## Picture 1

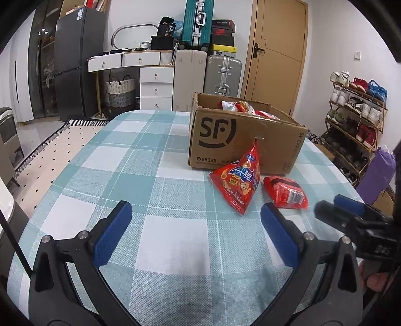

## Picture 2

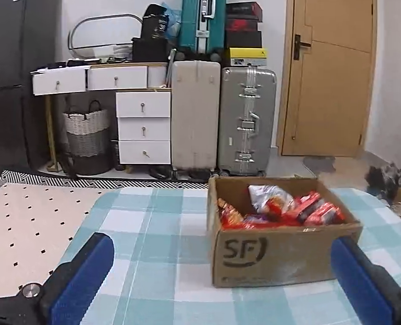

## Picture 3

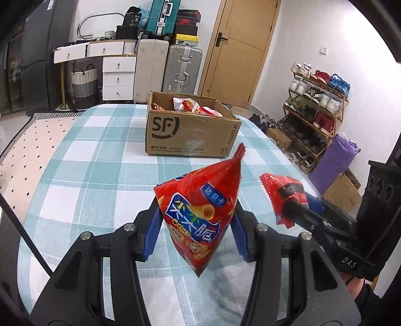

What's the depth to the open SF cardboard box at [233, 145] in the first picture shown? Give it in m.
about 0.275 m

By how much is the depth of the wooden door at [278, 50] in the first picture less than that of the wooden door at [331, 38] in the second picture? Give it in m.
0.423 m

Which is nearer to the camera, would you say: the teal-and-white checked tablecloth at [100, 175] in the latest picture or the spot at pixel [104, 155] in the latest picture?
the teal-and-white checked tablecloth at [100, 175] in the latest picture

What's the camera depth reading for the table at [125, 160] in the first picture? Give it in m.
about 0.310 m

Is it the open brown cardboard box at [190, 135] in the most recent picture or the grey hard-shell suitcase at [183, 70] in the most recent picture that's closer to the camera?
the open brown cardboard box

